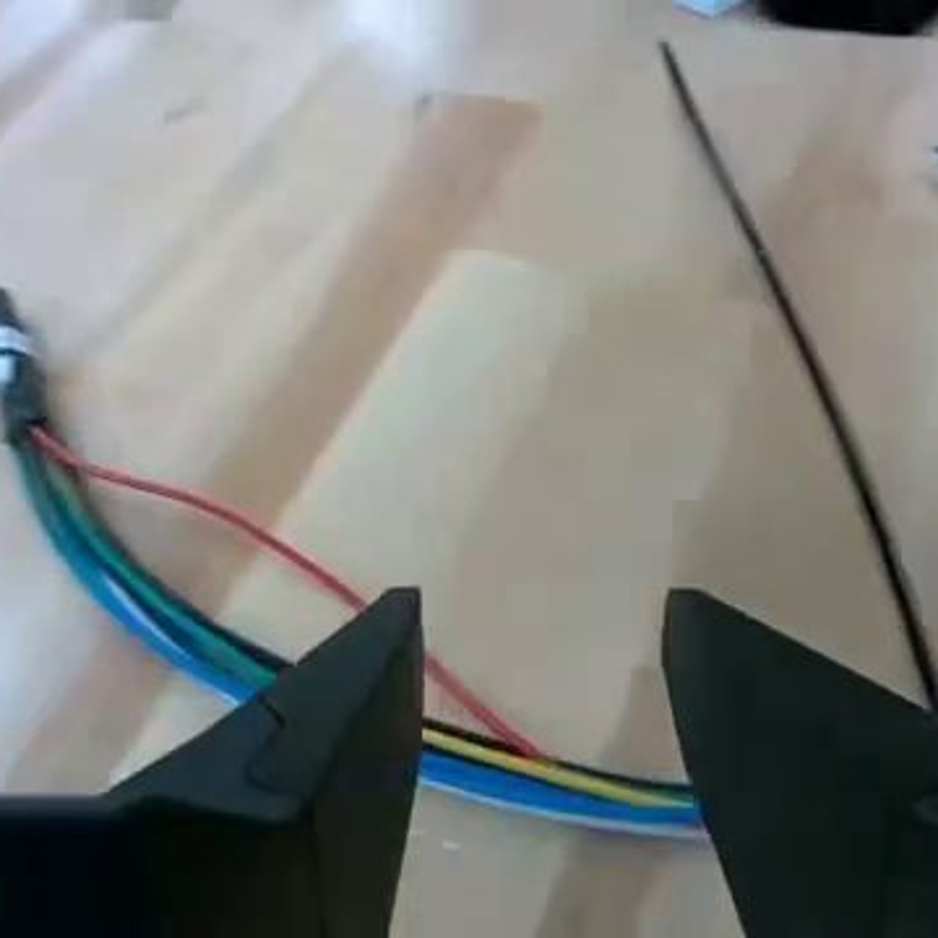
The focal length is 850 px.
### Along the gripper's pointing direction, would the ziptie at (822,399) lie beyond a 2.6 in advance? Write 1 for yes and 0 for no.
1

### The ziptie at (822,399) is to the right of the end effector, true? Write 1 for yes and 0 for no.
1

